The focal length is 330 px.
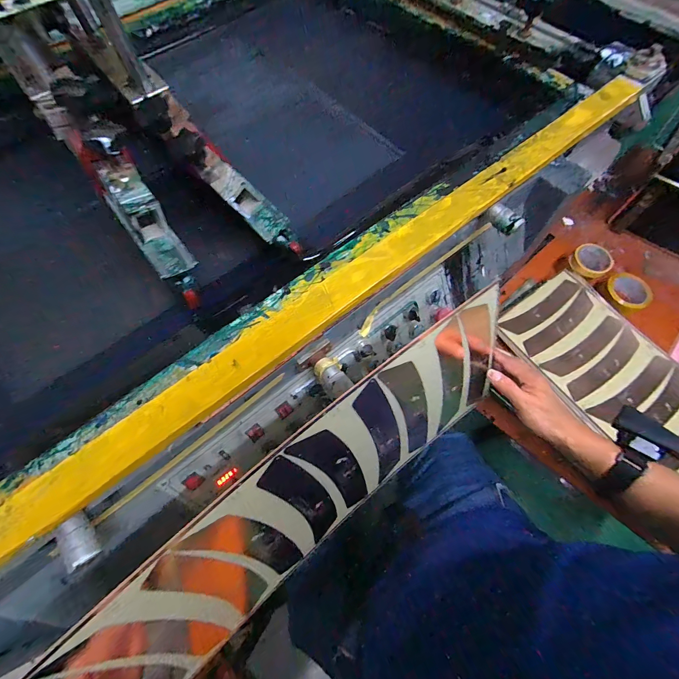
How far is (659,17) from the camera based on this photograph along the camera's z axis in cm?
95.4

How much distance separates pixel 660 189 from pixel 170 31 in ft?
3.97

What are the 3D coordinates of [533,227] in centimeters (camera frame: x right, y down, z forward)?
(41.6, -24.1, 70.6)

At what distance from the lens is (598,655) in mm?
406

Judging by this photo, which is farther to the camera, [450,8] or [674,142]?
[674,142]

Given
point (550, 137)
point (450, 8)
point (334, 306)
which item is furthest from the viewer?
point (450, 8)

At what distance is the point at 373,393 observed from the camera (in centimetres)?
36.5

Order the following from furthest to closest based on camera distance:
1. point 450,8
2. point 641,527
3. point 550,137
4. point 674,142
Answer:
point 674,142 > point 450,8 > point 550,137 > point 641,527

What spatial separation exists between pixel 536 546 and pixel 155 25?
118.7 cm

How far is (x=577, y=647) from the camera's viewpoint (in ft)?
1.38

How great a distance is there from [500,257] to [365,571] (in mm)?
671

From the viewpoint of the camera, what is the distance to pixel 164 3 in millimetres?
679

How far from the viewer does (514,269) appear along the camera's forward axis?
80.6 centimetres

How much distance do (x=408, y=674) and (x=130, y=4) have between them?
1276 millimetres

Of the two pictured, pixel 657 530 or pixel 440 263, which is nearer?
pixel 657 530

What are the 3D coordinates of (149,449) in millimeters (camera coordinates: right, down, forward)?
(-179, 104, 309)

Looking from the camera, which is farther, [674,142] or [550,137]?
[674,142]

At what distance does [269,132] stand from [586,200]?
921mm

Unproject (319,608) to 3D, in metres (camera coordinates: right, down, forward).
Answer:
(-0.034, 0.451, 0.551)

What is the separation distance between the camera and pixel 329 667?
51.5cm

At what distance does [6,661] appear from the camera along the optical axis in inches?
16.78

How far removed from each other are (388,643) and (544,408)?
433 mm

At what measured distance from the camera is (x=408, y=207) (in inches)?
17.44
